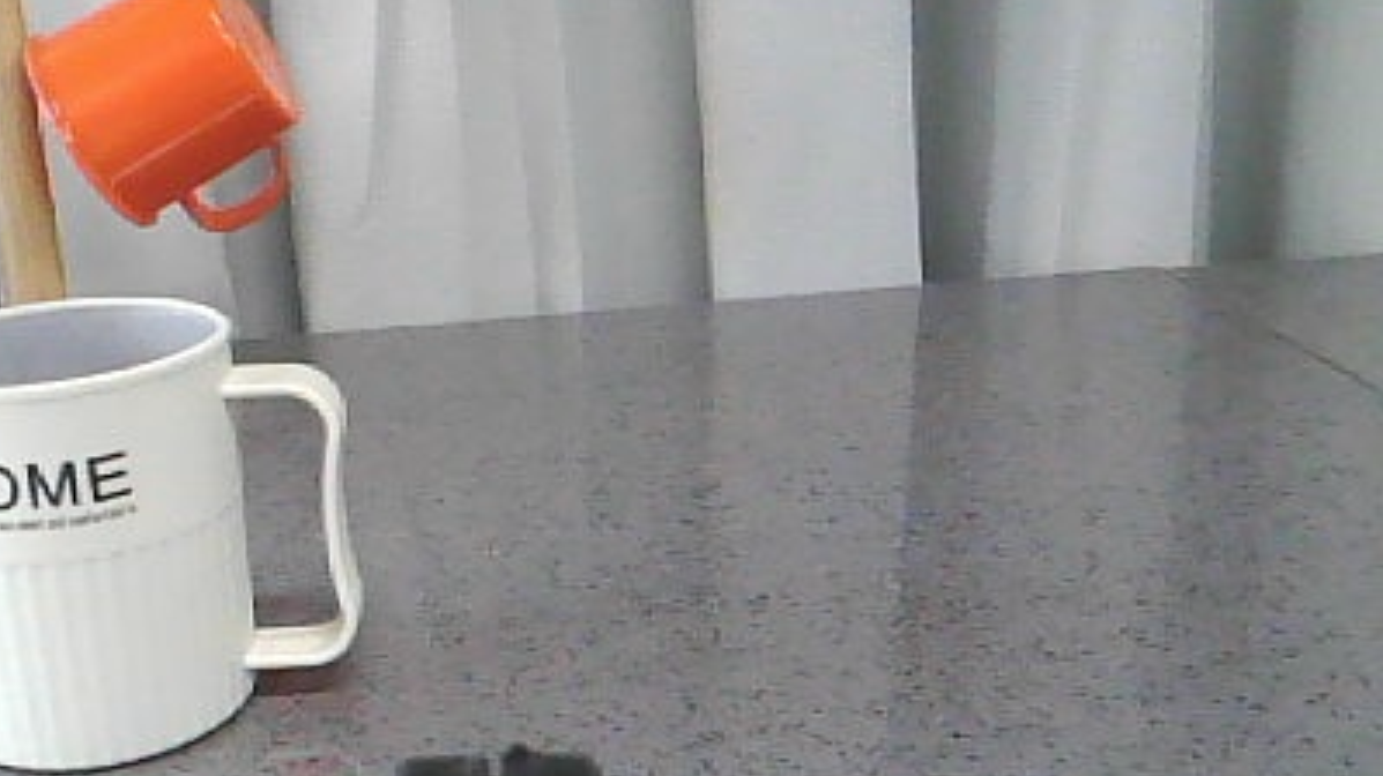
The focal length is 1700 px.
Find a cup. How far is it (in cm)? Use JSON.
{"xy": [64, 441], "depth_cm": 37.3}
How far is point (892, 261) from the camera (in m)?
0.758
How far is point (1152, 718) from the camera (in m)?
0.396
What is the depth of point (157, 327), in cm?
43.7
